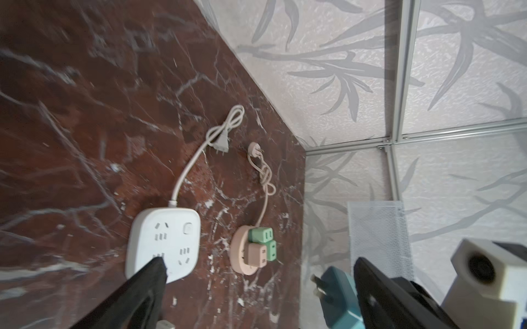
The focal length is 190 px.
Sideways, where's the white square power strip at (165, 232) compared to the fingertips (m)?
left by 0.138
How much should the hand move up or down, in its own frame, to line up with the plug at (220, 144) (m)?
down by 0.053
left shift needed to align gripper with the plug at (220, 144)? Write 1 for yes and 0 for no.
1
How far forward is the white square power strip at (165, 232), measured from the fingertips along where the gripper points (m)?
0.139
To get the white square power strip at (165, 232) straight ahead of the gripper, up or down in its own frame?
down
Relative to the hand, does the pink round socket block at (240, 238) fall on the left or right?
left
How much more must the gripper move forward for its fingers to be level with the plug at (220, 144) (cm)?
30.6
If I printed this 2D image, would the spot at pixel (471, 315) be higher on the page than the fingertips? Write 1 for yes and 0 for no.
0
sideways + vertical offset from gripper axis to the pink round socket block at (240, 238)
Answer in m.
left by 0.045; down by 0.240
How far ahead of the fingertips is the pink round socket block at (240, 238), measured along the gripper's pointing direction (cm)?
24.3
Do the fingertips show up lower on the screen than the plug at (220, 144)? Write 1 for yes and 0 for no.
1
